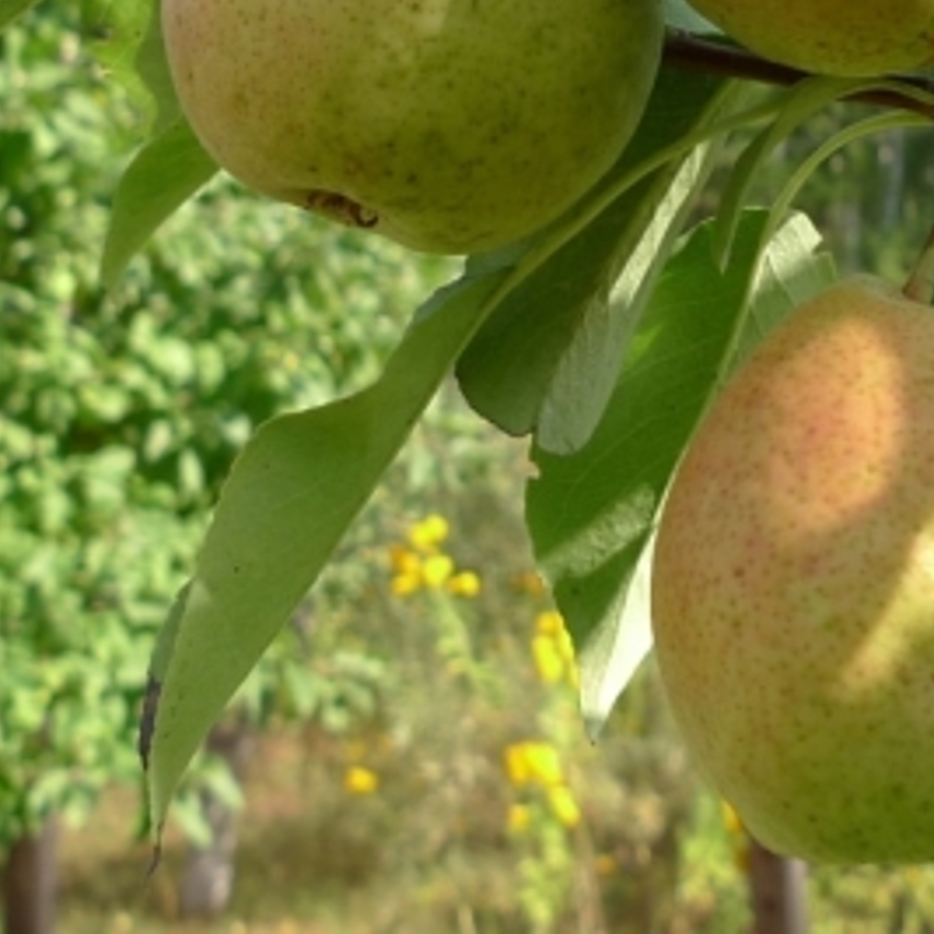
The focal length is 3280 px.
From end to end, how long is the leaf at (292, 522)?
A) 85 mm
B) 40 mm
A)
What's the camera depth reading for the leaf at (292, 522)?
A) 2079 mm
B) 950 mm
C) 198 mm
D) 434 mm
D)
